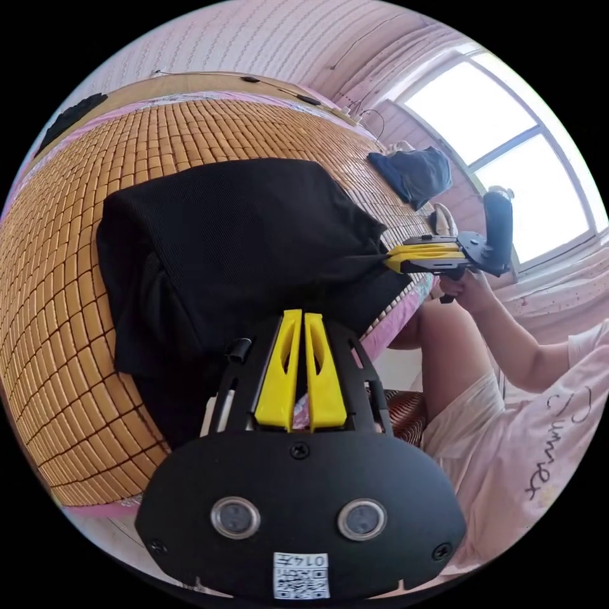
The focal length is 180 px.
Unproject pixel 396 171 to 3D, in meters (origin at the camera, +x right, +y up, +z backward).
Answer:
(0.375, 0.583, -0.558)

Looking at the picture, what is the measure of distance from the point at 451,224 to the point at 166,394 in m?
1.121

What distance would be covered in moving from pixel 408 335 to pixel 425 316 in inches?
3.68

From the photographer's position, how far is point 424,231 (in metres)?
0.607

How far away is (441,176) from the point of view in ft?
1.752

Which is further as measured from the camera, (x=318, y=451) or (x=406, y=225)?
(x=406, y=225)

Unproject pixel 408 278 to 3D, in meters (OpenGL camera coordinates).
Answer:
(0.245, 0.079, -0.391)

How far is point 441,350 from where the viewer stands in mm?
380

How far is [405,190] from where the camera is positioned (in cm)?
56.6

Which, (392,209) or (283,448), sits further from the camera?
(392,209)

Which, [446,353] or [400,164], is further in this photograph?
[400,164]

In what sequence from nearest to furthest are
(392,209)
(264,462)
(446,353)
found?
(264,462) → (446,353) → (392,209)

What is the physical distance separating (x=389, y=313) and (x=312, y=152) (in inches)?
18.76

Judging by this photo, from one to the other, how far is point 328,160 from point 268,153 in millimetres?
197

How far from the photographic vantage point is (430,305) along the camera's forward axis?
472 mm

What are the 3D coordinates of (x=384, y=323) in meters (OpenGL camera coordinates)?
(0.143, -0.025, -0.315)

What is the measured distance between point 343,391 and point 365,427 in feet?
0.061

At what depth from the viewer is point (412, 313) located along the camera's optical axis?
1.406 feet

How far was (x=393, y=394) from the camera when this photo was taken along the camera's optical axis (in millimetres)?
505

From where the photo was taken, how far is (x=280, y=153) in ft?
1.065

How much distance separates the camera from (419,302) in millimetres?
451

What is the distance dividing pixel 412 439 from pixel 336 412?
40.3cm

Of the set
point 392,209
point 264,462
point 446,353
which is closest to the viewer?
point 264,462
